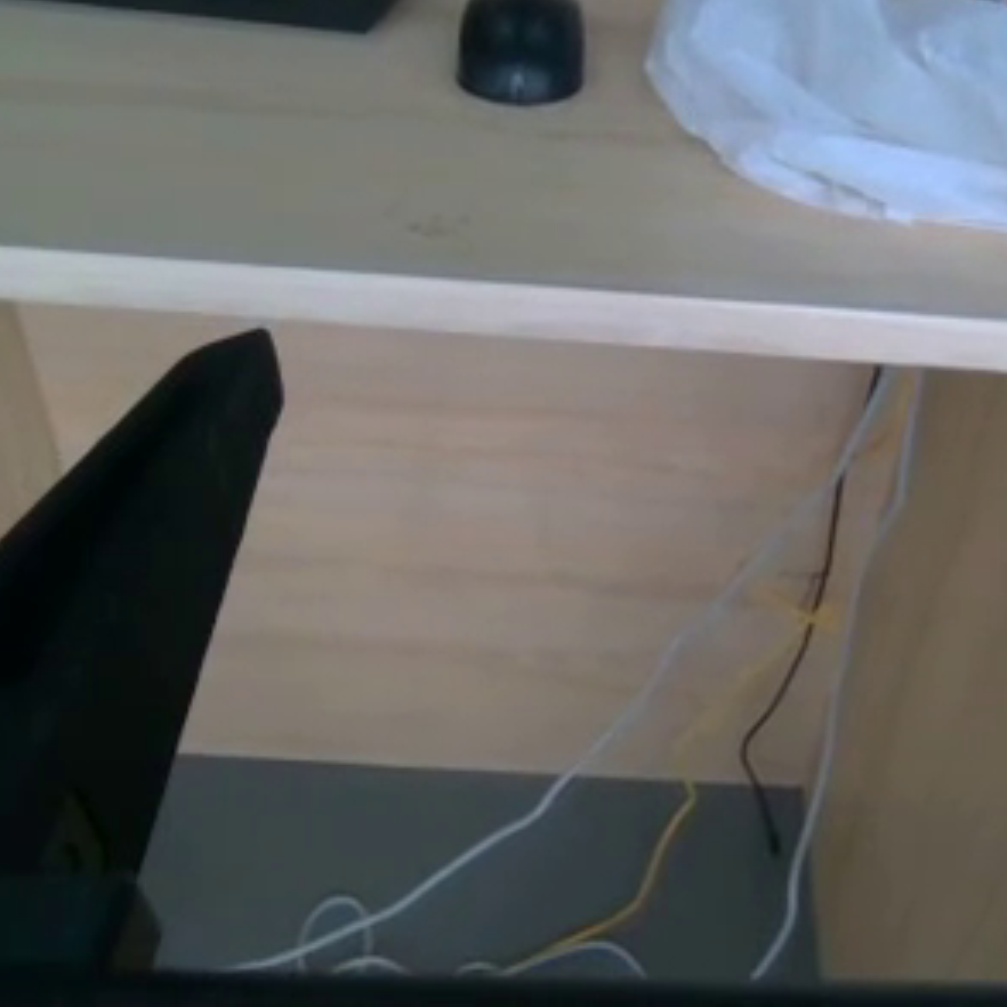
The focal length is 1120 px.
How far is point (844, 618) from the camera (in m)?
1.037
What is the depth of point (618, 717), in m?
1.176
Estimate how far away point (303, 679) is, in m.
1.156
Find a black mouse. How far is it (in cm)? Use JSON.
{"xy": [522, 35], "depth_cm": 43.3}
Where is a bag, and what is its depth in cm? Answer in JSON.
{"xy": [881, 94], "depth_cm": 37.0}
